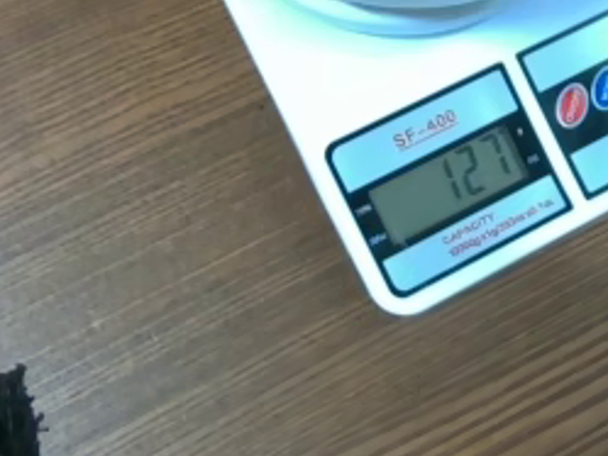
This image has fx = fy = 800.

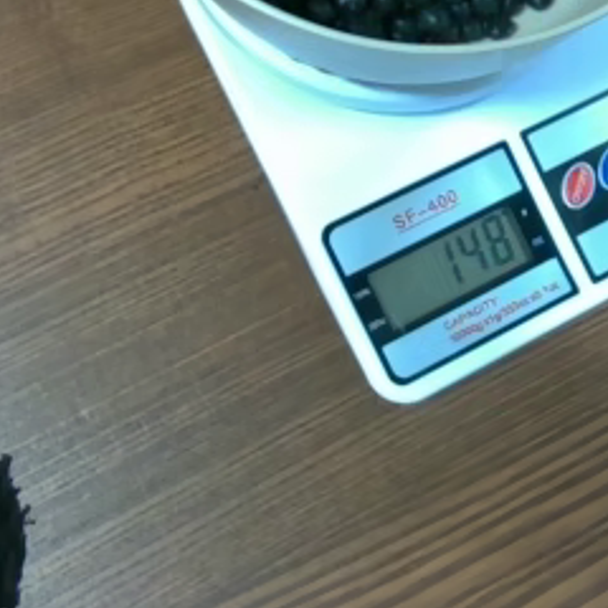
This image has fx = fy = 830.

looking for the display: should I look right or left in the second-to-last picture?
Right
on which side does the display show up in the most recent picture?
Right
